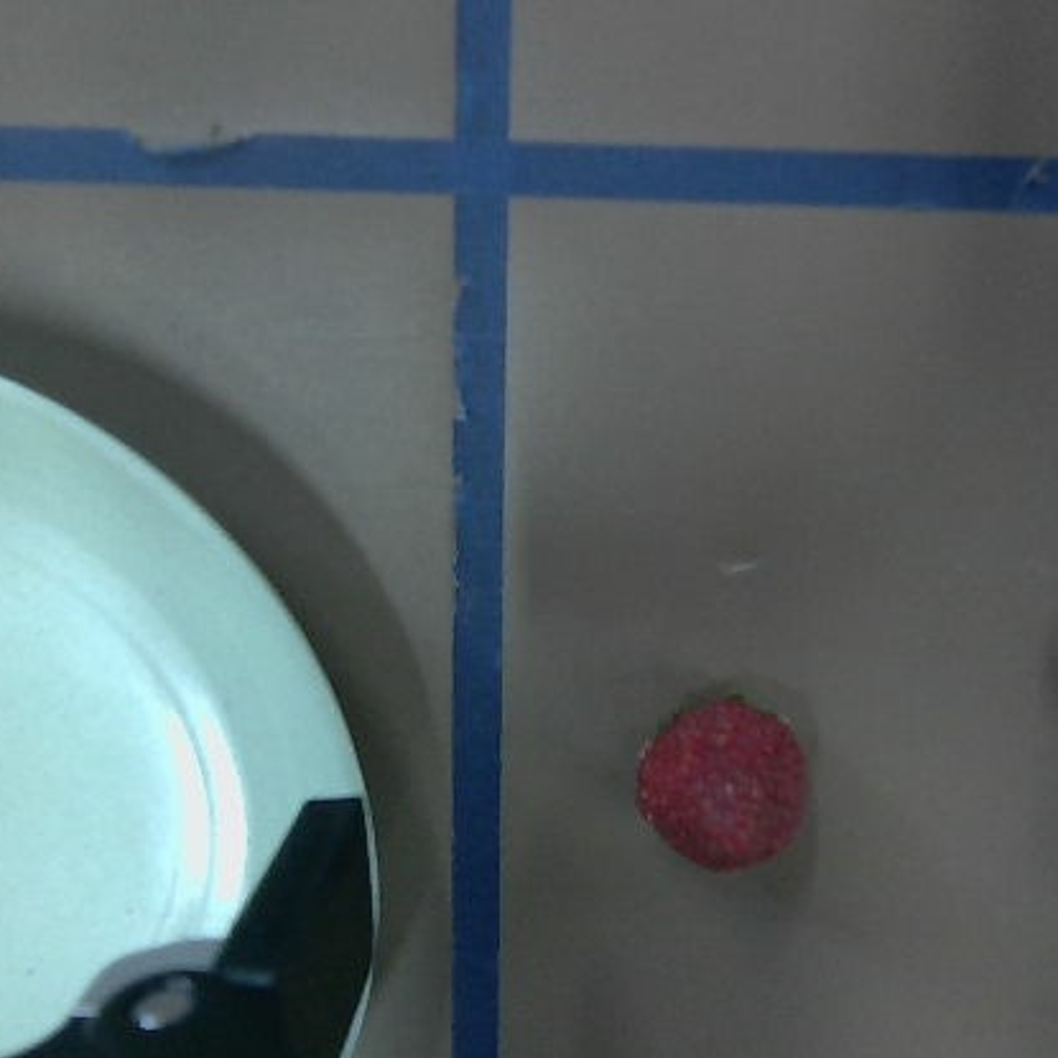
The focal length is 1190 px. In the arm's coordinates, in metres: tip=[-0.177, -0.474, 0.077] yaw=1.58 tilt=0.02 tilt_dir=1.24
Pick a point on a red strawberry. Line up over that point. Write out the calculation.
Red strawberry: at (725, 768)
Where the gripper would land: (693, 662)
Offset right in the picture ≈ 0.004 m
Offset up in the picture ≈ -0.011 m
Picture right, in the arm's axes = (cos(yaw), sin(yaw)) = (cos(1.58), sin(1.58)) = (-0.009, 1.000)
Picture up, in the arm's axes = (-sin(yaw), cos(yaw)) = (-1.000, -0.009)
Move = offset right * picture right + offset up * picture up = 0.004 * (-0.009, 1.000) + (-0.011) * (-1.000, -0.009) = (0.011, 0.004) m
Goal = tip + move = (-0.177, -0.474) + (0.011, 0.004) = (-0.166, -0.470) m
Length of the move = sqrt(0.011^2 + 0.004^2) = 0.012 m
Lined up before the move (within 0.02 m)? 0.012 < 0.02, so yes
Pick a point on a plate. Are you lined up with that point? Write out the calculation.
Plate: at (72, 727)
Where the gripper would land: (693, 662)
Offset right in the picture ≈ -0.120 m
Offset up in the picture ≈ -0.009 m
Picture right, in the arm's axes = (cos(yaw), sin(yaw)) = (cos(1.58), sin(1.58)) = (-0.009, 1.000)
Picture up, in the arm's axes = (-sin(yaw), cos(yaw)) = (-1.000, -0.009)
Move = offset right * picture right + offset up * picture up = -0.120 * (-0.009, 1.000) + (-0.009) * (-1.000, -0.009) = (0.010, -0.120) m
Goal = tip + move = (-0.177, -0.474) + (0.010, -0.120) = (-0.167, -0.594) m
Length of the move = sqrt(0.010^2 + (-0.120)^2) = 0.120 m
Lined up (within 0.02 m)? 0.120 >= 0.02, so no
